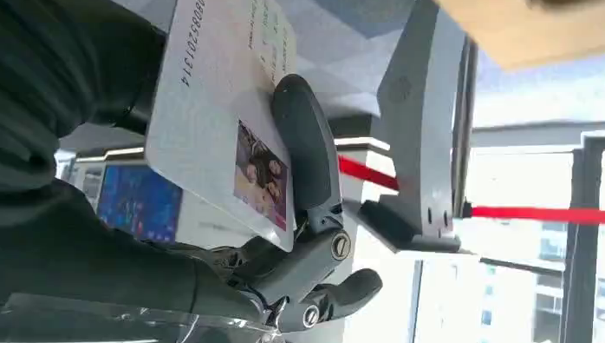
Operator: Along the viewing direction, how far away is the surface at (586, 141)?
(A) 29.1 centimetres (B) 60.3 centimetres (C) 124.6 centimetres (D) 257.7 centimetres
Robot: D
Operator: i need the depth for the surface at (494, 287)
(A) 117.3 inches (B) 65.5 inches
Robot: A
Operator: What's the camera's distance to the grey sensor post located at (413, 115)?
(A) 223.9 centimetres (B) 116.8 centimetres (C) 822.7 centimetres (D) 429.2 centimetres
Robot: B
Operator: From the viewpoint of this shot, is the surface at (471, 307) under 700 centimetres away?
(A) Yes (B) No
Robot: A
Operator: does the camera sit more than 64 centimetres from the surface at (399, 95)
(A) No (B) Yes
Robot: B
